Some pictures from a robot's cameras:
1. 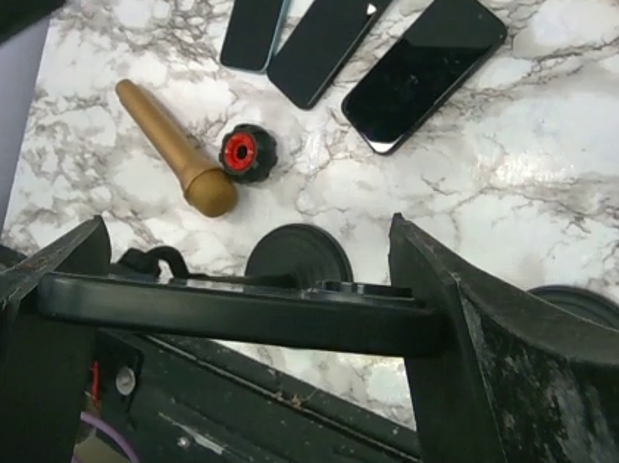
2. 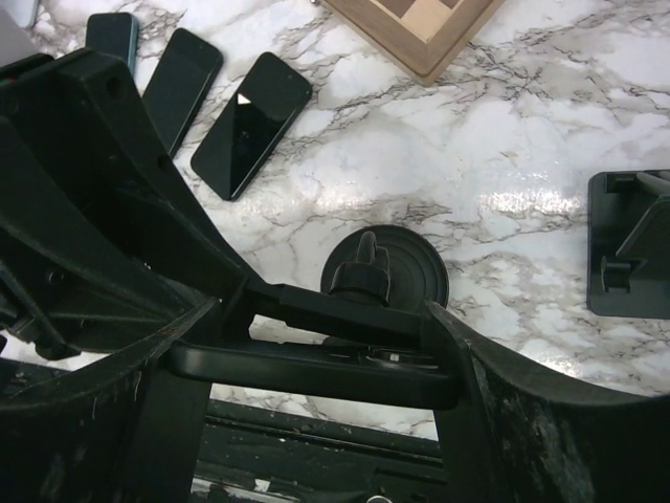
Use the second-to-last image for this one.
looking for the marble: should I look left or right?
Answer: Right
